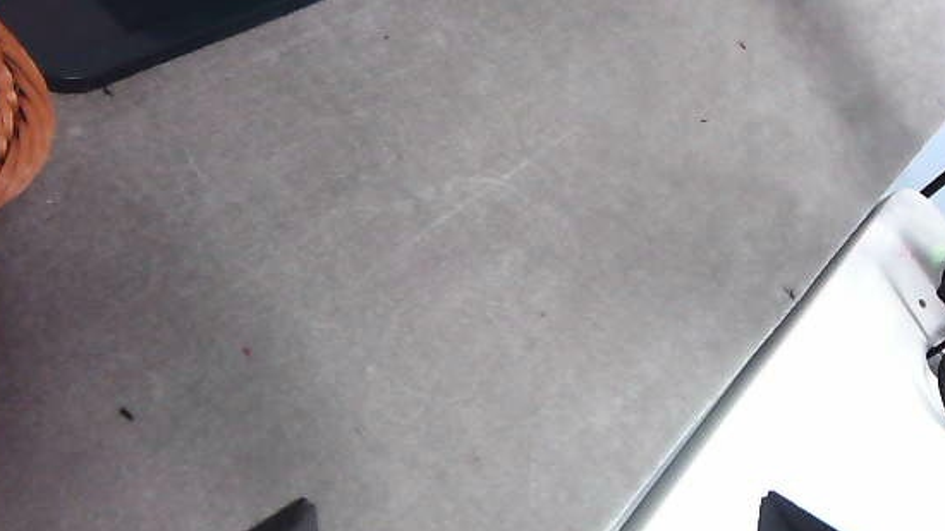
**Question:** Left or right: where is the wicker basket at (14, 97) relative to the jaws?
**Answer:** left

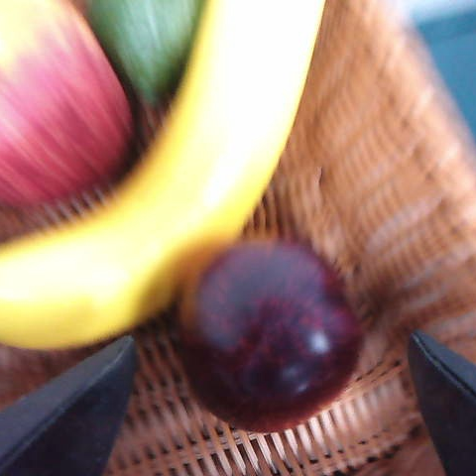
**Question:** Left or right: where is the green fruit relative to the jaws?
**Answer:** left

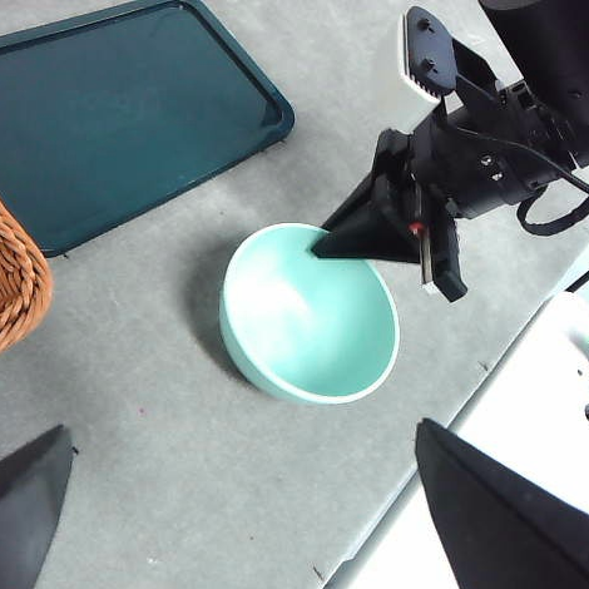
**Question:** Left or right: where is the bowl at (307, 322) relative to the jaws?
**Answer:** right

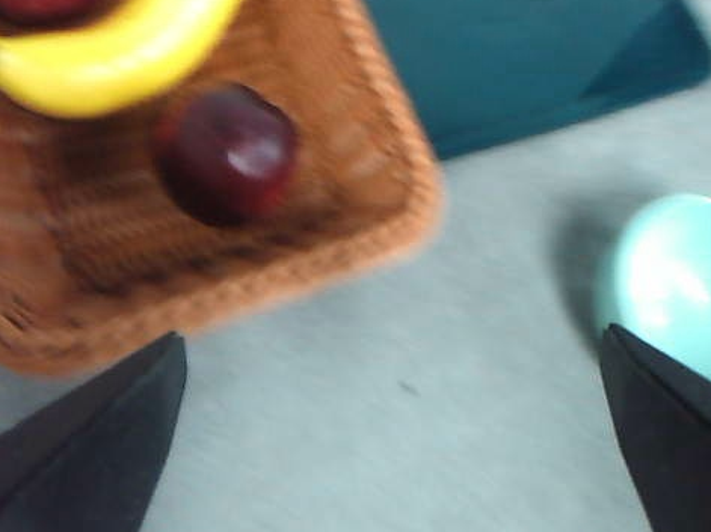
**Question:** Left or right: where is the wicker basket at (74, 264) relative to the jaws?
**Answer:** left

